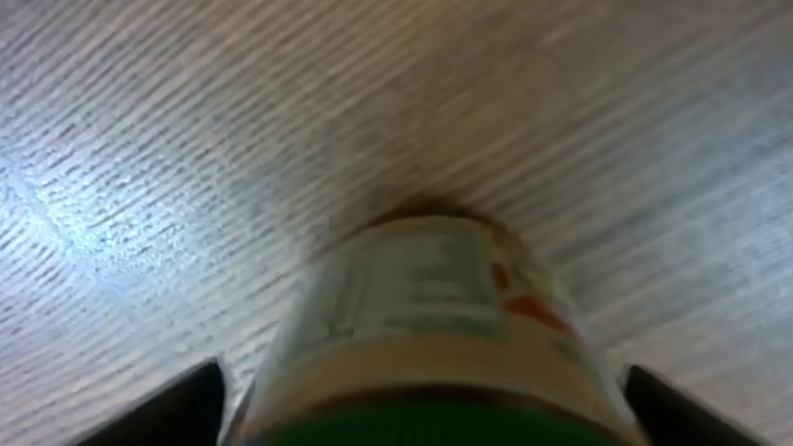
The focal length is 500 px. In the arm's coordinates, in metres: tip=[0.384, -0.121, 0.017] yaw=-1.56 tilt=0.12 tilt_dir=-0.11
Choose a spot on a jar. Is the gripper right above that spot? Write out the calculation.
Jar: at (427, 313)
Spot straight below the gripper: (420, 316)
Gap right in the picture ≈ 0.001 m
Gap up in the picture ≈ 0.024 m
Picture right, in the arm's axes = (cos(yaw), sin(yaw)) = (cos(-1.56), sin(-1.56)) = (0.011, -1.000)
Picture up, in the arm's axes = (-sin(yaw), cos(yaw)) = (1.000, 0.011)
Move = gap right × picture right + gap up × picture up = 0.001 × (0.011, -1.000) + 0.024 × (1.000, 0.011) = (0.024, -0.001) m
New position = tip + move = (0.384, -0.121) + (0.024, -0.001) = (0.408, -0.122) m
Distance to move = √(0.024² + (-0.001)²) = 0.024 m
Lined up (within 0.02 m)? 0.024 ≥ 0.02, so no
